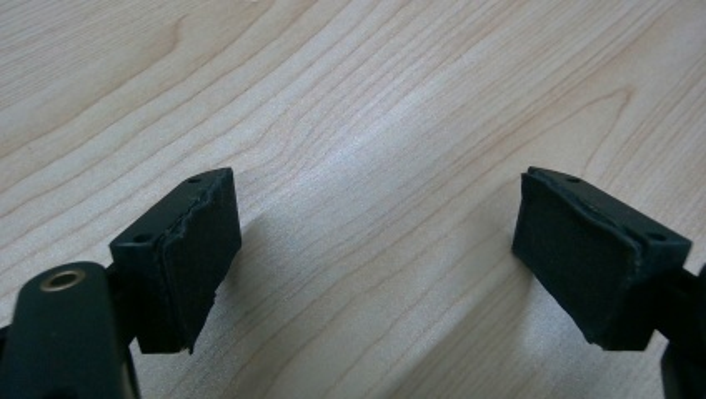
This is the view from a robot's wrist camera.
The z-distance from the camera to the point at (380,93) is 4.9 inches.
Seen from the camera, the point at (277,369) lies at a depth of 3.5 inches.
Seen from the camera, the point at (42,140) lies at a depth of 4.6 inches.
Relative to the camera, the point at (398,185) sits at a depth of 4.3 inches.
